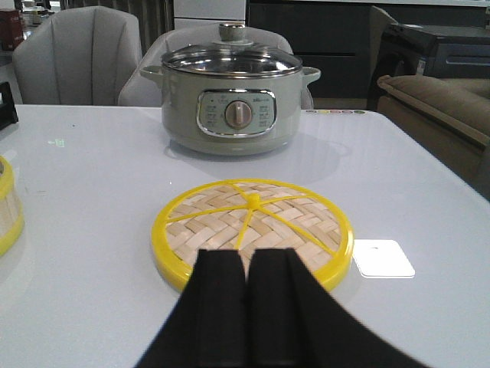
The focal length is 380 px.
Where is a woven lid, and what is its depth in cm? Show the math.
Position in the image: (243, 215)
Endpoints: (152, 234), (352, 234)
Apparent span = 352 - 152 = 200 px
True span ≈ 21.5 cm
Distance from the camera = focal length * true span / apparent span = 380 * 21.5 / 200 = 40.9 cm
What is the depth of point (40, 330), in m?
0.311
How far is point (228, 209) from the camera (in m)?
0.414
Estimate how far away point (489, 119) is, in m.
1.106
